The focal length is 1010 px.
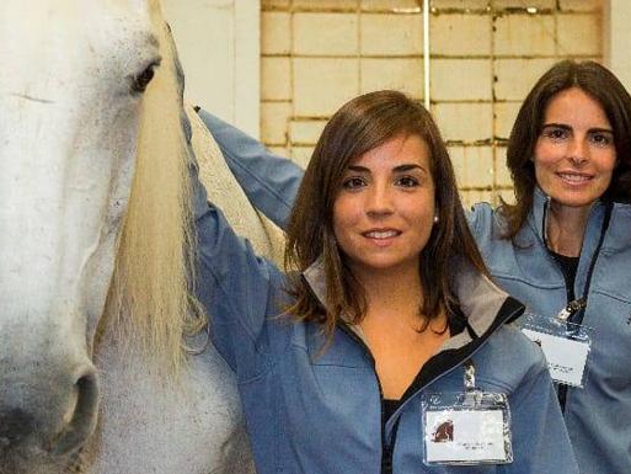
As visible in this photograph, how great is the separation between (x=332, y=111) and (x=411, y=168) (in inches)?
188

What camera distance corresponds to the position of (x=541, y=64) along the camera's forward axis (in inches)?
249

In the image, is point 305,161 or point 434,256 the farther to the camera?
point 305,161

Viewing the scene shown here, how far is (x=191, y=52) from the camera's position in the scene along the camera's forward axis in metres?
6.04

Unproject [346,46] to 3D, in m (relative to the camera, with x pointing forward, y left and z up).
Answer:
(6.19, -0.19, 1.16)

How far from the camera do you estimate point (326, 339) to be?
1.48m

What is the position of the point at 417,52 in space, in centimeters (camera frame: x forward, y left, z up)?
(625, -63, 114)

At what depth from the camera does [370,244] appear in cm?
151

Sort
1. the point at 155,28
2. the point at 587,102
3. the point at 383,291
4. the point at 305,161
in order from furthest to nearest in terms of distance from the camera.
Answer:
the point at 305,161 > the point at 587,102 > the point at 383,291 > the point at 155,28

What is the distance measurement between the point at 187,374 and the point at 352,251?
31 centimetres

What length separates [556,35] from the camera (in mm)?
6320

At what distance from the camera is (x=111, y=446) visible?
141cm

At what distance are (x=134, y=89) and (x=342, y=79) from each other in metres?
5.03

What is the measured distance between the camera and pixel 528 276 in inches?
77.5

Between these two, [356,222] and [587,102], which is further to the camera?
[587,102]

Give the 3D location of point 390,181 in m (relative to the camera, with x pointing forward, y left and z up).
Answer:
(1.52, -0.11, 0.08)

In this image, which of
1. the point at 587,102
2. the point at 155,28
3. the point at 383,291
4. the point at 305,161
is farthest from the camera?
the point at 305,161

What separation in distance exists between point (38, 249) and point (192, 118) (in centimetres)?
73

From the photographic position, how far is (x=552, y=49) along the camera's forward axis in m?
6.32

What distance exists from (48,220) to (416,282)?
0.68 m

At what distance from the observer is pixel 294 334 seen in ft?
4.88

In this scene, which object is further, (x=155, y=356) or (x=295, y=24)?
(x=295, y=24)

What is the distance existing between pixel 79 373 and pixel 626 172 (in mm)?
1319
